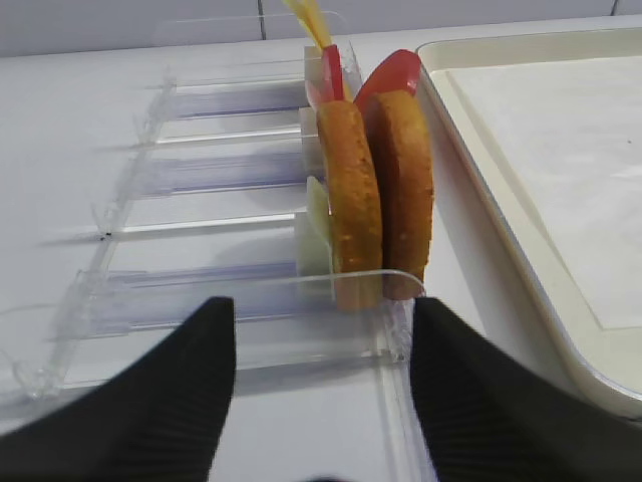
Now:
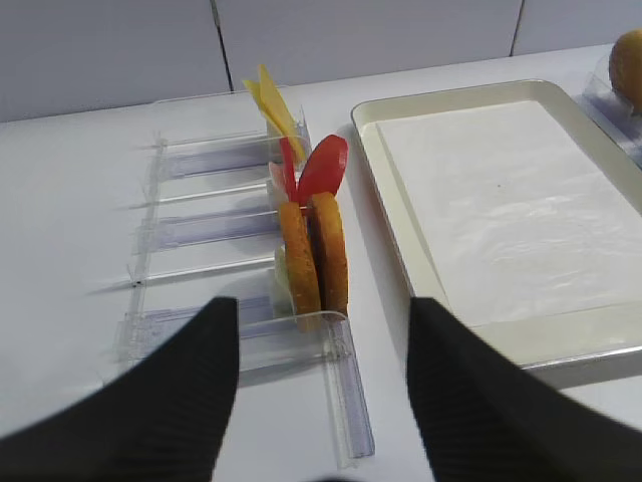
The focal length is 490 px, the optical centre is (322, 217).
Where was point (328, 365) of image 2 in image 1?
[383, 370]
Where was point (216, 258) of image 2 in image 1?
[222, 211]
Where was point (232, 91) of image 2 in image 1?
[264, 39]
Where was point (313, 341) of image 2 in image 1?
[360, 332]
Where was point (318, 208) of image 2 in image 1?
[387, 102]
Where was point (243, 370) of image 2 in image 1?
[245, 367]
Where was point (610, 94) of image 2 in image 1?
out of view
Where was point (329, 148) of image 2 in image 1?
[393, 64]
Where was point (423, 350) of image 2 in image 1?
on the gripper
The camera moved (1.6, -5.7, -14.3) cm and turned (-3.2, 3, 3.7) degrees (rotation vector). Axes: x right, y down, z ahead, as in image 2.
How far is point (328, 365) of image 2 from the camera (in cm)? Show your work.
Match in image 1: (383, 370)
Lens distortion: small
Corrected for the turn = (383, 370) rotated by (3.2, -3, -3.7) degrees = (365, 336)
Shift in x = 365 − 328 = 37 px
Pixels from centre = 365 − 322 = 43 px
Depth = (focal length × move right − pixels from centre × move ahead) / shift = (490 × 1.6 − 43 × (-14.3)) / 37 = (784 − (-614.9)) / 37 = 1398.9 / 37 = 37.8 cm
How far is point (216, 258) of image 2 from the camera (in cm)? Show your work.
Match in image 1: (222, 211)
Lens distortion: small
Corrected for the turn = (222, 211) rotated by (3.2, -3, -3.7) degrees = (194, 191)
Shift in y = 191 − 258 = -67 px
Pixels from centre = 191 − 217 = -26 px
Depth = (focal length × move down − pixels from centre × move ahead) / shift = (490 × (-5.7) − (-26) × (-14.3)) / (-67) = (-2793 − 371.8) / (-67) = -3164.8 / (-67) = 47.2 cm
